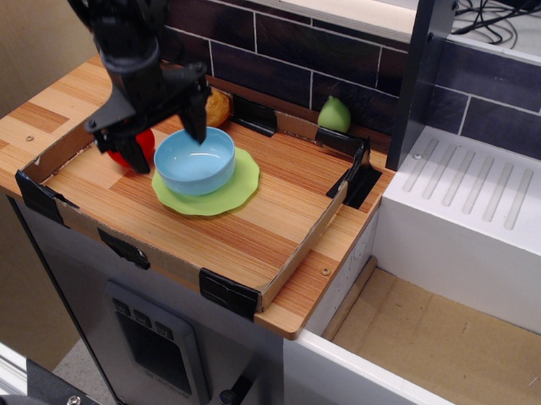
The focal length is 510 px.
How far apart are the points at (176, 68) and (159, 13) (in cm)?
6.6
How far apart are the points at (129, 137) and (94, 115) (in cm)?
3.0
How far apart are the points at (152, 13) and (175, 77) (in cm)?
7.3
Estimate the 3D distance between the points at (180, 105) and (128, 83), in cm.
5.9
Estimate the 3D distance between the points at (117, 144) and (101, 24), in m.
0.095
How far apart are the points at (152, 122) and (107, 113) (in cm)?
3.6
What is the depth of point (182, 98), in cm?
40.6
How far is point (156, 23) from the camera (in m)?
0.332
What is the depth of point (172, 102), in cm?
40.4
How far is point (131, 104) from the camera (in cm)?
37.7
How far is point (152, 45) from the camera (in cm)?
34.7
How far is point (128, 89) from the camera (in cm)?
35.7
